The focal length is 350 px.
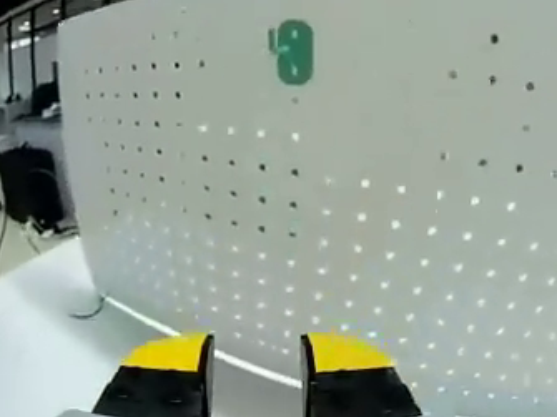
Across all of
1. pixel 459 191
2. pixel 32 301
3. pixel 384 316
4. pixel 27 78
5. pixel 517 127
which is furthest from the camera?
pixel 27 78

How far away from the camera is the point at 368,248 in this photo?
24.9 centimetres

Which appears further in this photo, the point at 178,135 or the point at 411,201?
the point at 178,135

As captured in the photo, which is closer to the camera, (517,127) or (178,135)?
(517,127)

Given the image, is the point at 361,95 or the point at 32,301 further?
the point at 32,301

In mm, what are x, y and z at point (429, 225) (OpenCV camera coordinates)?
(102, 13, 223)

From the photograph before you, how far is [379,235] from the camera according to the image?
24.2cm

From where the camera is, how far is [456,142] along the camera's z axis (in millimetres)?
197

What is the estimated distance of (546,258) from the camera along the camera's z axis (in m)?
0.193

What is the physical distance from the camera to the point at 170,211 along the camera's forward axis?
32.0cm

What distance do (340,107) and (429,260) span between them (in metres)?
0.124

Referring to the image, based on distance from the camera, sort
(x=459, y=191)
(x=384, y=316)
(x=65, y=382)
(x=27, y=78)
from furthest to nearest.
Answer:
(x=27, y=78) → (x=65, y=382) → (x=384, y=316) → (x=459, y=191)

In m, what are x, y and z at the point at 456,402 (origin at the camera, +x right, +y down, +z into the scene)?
(0.170, 0.189, 0.266)

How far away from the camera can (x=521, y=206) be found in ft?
0.627

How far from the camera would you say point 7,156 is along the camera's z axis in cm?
198.0

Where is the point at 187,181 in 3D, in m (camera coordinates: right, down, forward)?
(-0.079, -0.022, 0.298)

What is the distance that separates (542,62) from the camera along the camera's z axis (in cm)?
15.4

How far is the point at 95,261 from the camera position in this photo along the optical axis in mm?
419

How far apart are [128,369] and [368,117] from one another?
0.639ft

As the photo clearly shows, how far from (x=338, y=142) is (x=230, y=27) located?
114 millimetres

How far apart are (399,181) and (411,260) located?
5.9 centimetres

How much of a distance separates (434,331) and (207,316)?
0.735ft

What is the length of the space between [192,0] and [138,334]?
37.4 centimetres
